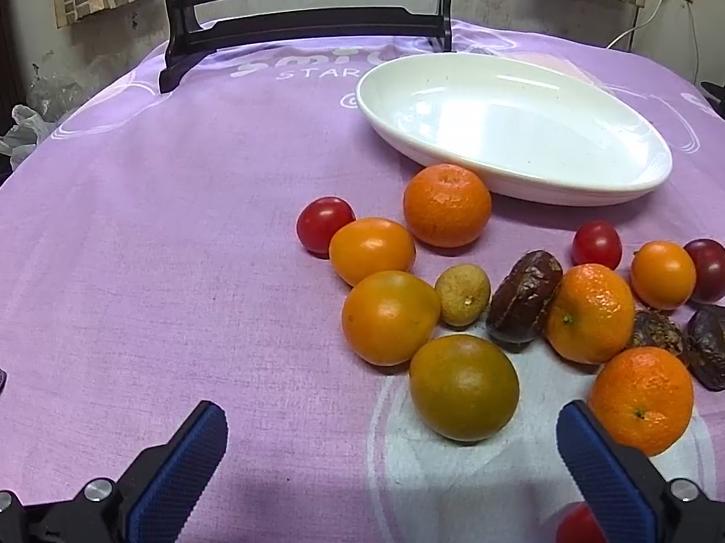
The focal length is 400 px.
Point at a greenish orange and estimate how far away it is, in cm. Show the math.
Position in the image: (463, 388)
Endpoints: (417, 410), (511, 363)
Size in pixels = √((511 − 417)² + (410 − 363)²) = 105 px
True size ≈ 3.6 cm
Distance from the camera = focal length × true size / size in pixels = 400 × 3.6 / 105 = 13.7 cm
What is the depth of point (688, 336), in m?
0.157
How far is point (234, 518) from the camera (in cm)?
12.2
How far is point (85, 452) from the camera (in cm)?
12.9
